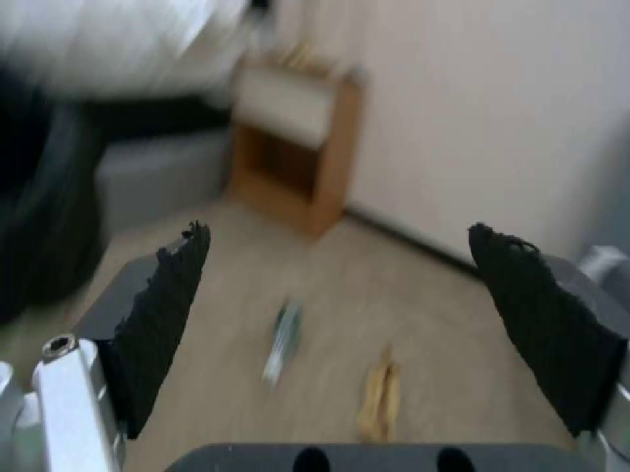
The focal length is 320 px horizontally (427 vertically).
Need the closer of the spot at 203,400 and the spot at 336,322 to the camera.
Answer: Pretty sure it's the spot at 203,400.
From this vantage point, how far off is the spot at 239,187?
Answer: The camera is 120.5 cm from the spot at 239,187.
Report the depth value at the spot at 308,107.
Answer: That's 108.2 cm.
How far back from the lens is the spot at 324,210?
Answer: The camera is 113.0 cm from the spot at 324,210.
